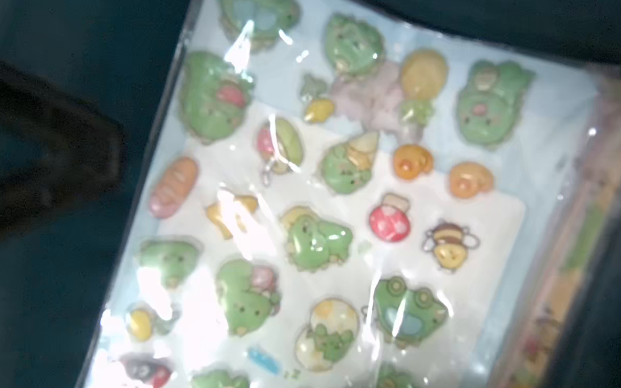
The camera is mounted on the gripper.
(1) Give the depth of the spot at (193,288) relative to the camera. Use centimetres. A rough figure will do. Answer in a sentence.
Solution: Relative to the camera, the spot at (193,288) sits at a depth of 10cm.
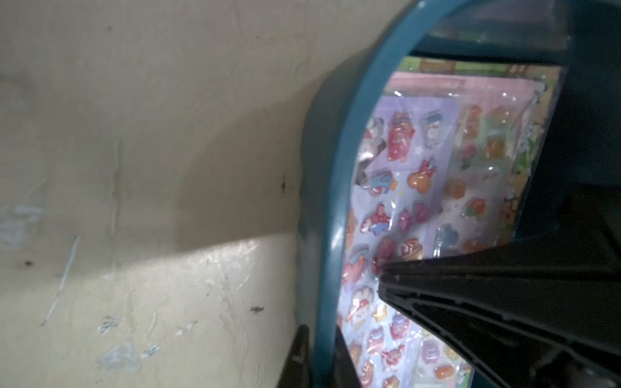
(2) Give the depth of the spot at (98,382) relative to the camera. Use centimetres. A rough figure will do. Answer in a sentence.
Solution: Relative to the camera, the spot at (98,382) sits at a depth of 13cm.
